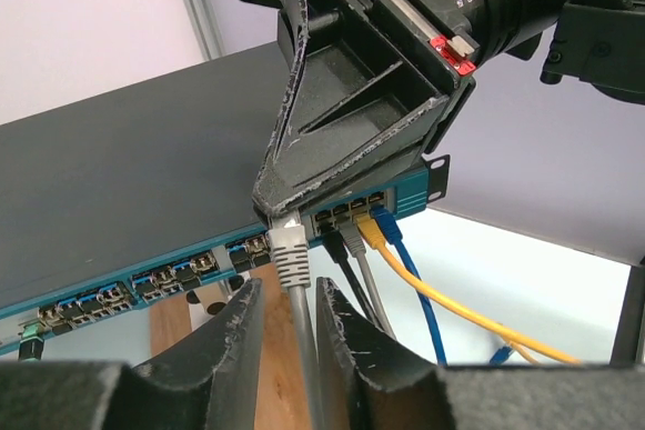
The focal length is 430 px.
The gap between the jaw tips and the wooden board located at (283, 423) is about 0.41 meters.
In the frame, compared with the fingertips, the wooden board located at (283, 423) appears lower.
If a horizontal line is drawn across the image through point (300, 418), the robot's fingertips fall above it.
